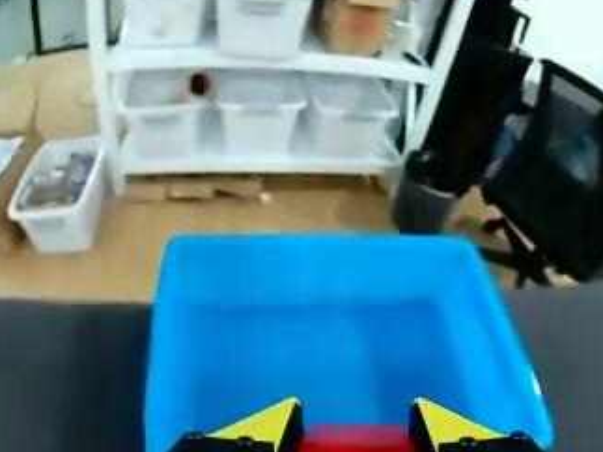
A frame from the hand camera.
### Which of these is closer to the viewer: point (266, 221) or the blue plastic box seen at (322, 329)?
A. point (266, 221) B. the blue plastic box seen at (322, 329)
B

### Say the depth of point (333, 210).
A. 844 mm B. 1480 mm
B

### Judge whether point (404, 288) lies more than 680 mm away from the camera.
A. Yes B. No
B

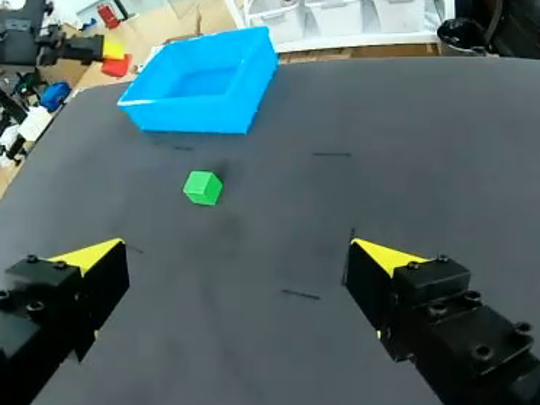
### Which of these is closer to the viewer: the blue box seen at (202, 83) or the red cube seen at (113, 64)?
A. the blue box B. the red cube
B

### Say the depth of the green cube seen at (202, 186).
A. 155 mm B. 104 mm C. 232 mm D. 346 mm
D

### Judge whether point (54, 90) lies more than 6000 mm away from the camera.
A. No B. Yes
A

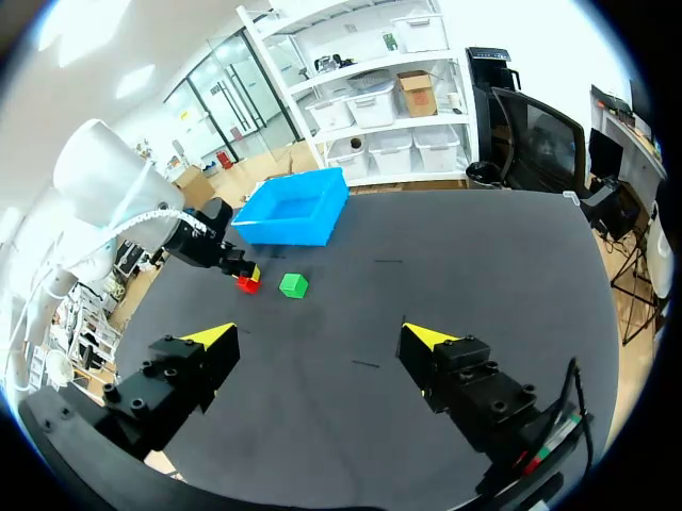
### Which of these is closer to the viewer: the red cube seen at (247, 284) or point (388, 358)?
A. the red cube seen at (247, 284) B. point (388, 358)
B

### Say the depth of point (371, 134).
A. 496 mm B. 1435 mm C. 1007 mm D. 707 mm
B

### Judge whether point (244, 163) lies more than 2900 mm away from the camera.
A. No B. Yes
B

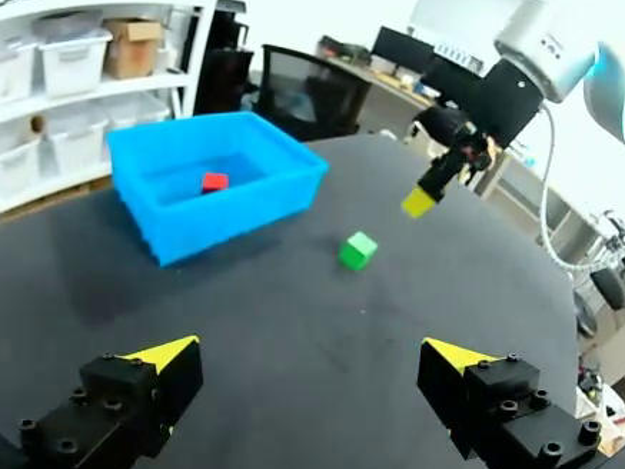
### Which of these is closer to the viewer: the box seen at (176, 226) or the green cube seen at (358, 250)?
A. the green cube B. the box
B

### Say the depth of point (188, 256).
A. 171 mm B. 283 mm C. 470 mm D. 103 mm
B

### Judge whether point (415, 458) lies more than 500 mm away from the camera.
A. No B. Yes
A

